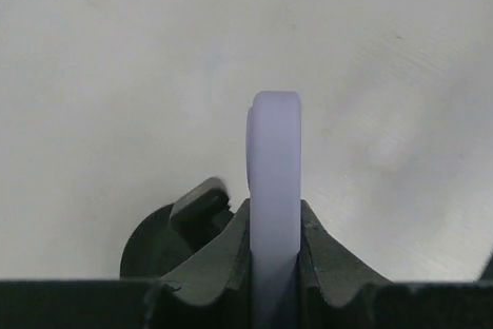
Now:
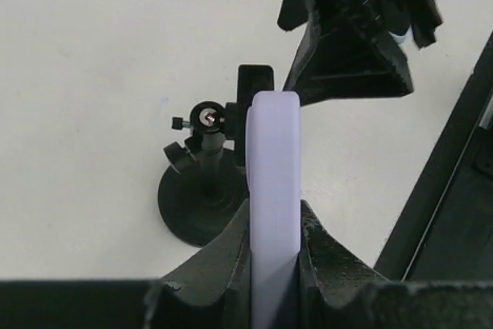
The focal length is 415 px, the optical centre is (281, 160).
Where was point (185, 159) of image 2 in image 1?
moved
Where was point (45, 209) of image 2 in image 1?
[86, 201]
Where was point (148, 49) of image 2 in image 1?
out of view
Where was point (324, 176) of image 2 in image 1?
[420, 155]
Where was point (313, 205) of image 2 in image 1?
[405, 193]
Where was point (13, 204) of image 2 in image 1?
[51, 195]
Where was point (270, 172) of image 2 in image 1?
moved
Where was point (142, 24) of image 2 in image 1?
out of view
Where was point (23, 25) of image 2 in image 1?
out of view
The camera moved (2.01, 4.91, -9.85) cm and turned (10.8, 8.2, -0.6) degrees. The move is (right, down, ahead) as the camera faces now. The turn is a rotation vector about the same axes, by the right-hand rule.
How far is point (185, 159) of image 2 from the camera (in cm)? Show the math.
Same point in image 1: it moved, so can't triangulate
Depth by eye ≈ 30.4 cm
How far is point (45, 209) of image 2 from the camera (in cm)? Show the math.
Same point in image 1: (86, 201)
Lens distortion: small
With the camera's turn undone = (86, 201) rotated by (-10.8, -8.2, 0.6) degrees = (-3, 287)
Disparity in y = 287 - 209 = 78 px
Pixels from centre = 287 - 160 = 127 px
Depth = (focal length · move down - pixels from centre · move ahead) / disparity = (415 · 4.91 - 127 · (-9.85)) / 78 = (2037.65 - (-1250.95)) / 78 = 3288.6 / 78 = 42.2 cm
